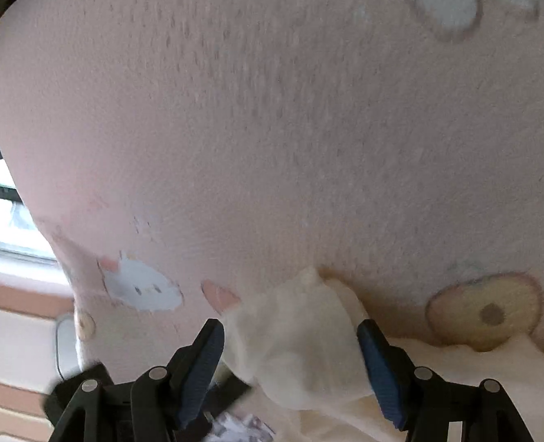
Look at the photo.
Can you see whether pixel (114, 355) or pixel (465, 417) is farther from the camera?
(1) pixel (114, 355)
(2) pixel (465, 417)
(1)
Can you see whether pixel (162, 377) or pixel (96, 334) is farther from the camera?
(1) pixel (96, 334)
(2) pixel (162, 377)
(1)
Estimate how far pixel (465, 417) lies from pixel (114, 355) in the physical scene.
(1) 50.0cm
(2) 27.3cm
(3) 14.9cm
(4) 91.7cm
(1)
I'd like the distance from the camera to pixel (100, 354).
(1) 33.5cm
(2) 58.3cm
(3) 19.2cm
(1)
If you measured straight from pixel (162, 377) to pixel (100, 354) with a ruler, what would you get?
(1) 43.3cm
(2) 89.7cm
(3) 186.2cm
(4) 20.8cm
(1)
